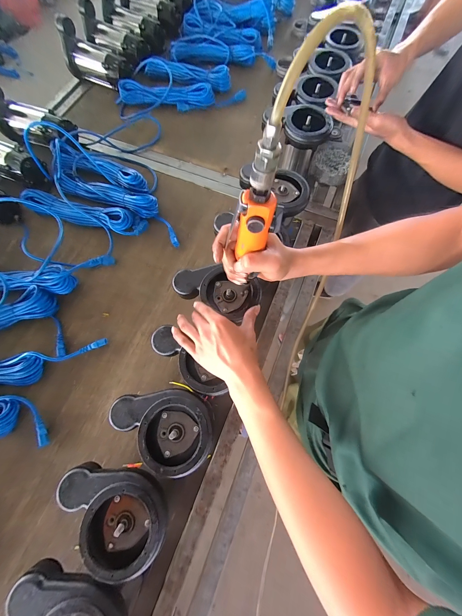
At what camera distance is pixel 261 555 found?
124.9 centimetres

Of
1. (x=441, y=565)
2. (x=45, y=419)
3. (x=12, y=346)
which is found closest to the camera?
(x=441, y=565)

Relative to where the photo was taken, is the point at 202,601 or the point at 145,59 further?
the point at 145,59

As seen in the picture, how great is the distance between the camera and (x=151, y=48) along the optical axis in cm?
95.4

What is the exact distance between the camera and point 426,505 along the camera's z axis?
0.20 meters

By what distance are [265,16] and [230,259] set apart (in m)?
1.36

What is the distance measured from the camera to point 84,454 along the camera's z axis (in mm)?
510

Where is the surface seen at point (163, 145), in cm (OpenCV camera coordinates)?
(-23.8, -57.3, 80.8)

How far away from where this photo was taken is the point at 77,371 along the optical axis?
57.3cm

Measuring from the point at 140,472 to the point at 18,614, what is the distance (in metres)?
0.21

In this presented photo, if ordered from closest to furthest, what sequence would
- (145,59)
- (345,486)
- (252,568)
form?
(345,486) < (145,59) < (252,568)

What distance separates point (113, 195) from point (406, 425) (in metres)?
0.84

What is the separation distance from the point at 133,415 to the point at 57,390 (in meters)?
0.34

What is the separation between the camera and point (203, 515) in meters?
0.46

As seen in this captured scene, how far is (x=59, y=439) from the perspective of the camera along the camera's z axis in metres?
0.53

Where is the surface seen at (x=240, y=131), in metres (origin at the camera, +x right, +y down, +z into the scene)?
(0.036, -0.651, 0.846)

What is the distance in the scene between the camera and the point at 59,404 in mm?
552

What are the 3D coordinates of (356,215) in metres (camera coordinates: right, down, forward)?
(0.451, -0.334, 0.828)

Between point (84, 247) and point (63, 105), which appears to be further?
point (63, 105)

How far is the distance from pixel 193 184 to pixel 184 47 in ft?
2.37

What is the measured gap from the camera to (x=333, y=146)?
75.6 cm

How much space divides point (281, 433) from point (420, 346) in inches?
7.12

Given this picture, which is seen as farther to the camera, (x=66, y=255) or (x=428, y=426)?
(x=66, y=255)
